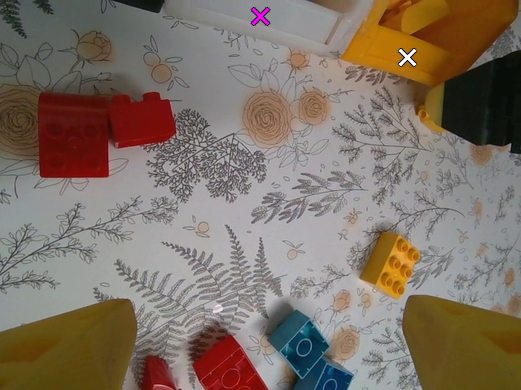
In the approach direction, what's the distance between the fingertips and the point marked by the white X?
approx. 19.1 cm
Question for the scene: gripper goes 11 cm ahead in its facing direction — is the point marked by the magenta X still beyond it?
yes
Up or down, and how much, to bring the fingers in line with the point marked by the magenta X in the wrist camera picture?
up: 8.6 cm
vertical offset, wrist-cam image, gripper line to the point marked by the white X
up: 6.2 cm
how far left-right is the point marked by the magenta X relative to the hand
left: 0.4 cm
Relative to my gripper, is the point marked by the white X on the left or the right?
right
